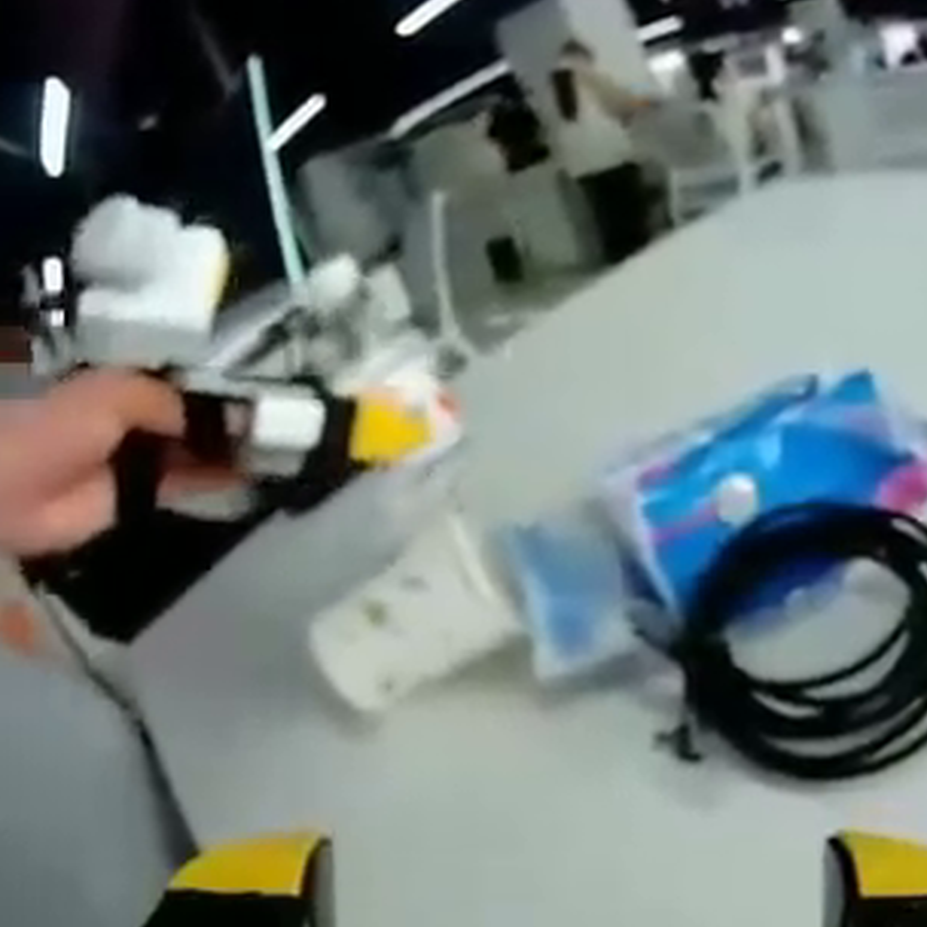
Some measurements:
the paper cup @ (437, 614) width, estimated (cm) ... 5.1
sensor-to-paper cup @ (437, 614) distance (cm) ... 25.3
